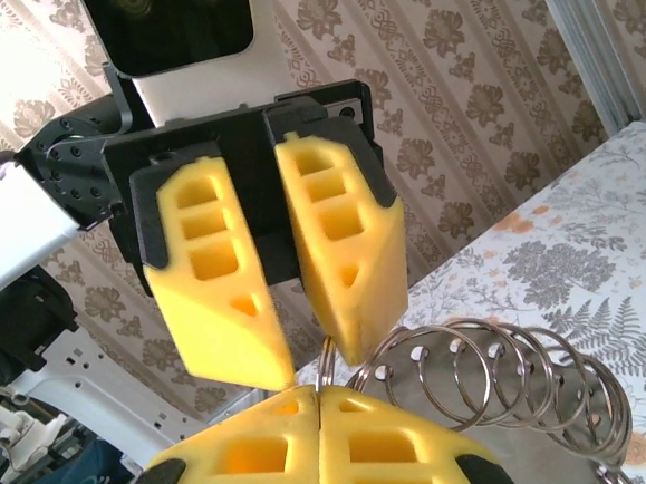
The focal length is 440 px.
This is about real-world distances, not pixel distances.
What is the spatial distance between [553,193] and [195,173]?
0.69 metres

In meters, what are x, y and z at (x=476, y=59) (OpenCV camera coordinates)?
(0.245, -0.291, 0.694)

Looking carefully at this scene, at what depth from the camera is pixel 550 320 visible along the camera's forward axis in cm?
50.4

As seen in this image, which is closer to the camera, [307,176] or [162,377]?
[307,176]

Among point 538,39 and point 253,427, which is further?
point 538,39

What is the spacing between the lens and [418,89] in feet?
2.29

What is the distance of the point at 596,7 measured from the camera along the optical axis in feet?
2.16

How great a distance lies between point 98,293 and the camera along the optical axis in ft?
2.38

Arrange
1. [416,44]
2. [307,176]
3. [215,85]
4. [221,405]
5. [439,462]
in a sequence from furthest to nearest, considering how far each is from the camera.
[221,405] → [416,44] → [215,85] → [307,176] → [439,462]

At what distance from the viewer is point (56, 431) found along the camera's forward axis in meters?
1.21

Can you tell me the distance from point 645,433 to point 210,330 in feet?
1.36

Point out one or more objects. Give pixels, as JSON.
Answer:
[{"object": "ring", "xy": [327, 364]}, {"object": "hanging rings", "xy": [511, 375]}]

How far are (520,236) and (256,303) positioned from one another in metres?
0.64

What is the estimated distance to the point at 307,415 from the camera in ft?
0.25

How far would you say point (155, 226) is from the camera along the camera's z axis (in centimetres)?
10.7

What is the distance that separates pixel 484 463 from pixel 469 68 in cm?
73.7

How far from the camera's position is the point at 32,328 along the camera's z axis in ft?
1.28

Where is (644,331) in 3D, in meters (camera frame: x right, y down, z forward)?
(0.312, 0.087, 0.425)
